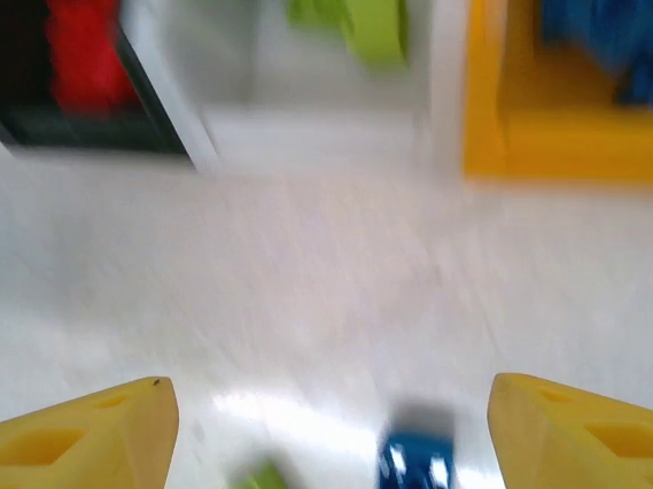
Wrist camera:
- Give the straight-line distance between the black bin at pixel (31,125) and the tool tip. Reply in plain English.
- The gap from the gripper tips to the black bin at pixel (31,125) is around 22.3cm.
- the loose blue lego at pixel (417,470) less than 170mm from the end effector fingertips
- Yes
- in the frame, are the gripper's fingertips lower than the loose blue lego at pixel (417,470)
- No.
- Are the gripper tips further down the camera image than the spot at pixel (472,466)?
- No.
